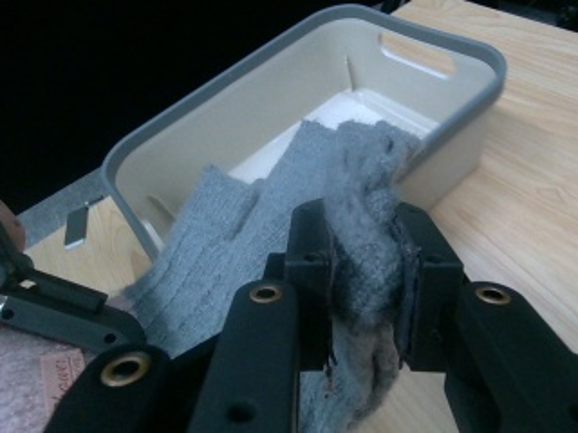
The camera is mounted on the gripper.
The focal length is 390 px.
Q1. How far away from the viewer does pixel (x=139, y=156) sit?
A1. 333 mm

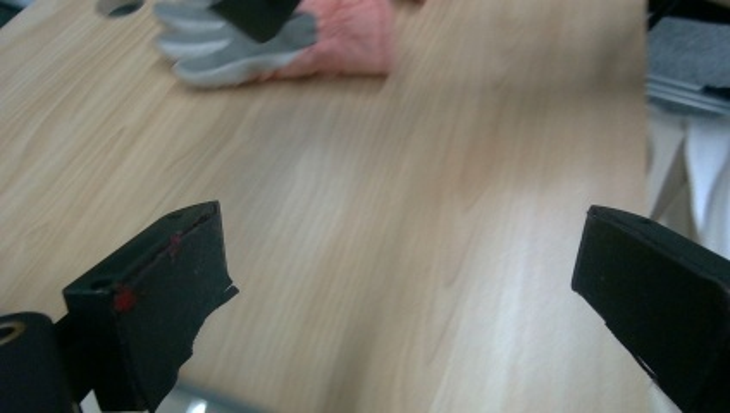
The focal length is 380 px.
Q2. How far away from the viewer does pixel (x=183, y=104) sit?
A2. 321 mm

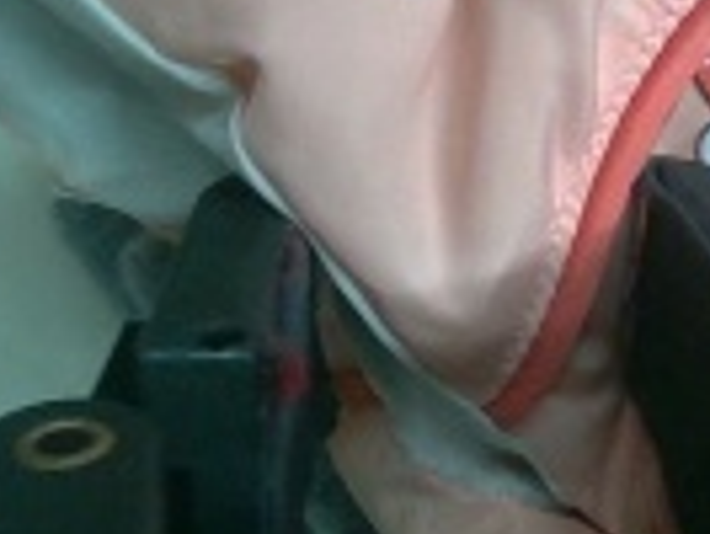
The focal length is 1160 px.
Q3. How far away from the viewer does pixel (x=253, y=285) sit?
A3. 78 mm

